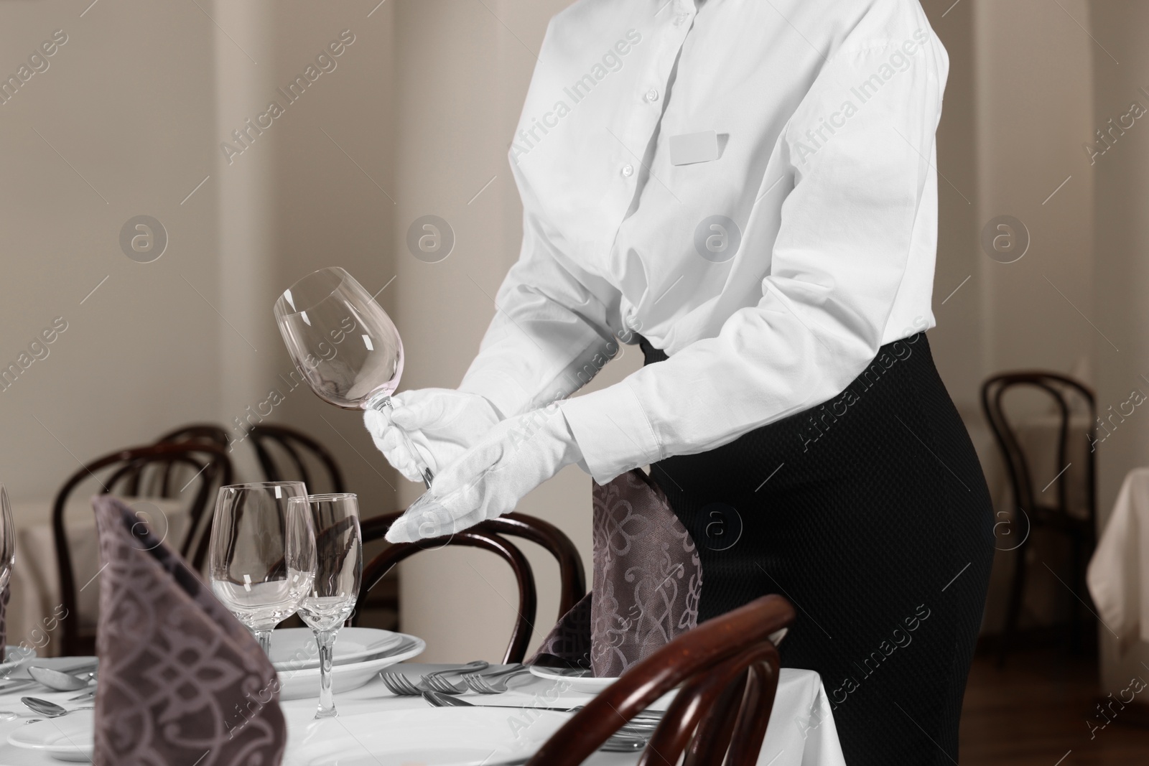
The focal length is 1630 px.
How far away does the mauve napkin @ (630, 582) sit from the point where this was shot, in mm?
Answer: around 1388 mm
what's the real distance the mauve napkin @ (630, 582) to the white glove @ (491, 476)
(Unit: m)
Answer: around 0.164 m
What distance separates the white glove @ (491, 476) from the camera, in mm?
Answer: around 1319 mm
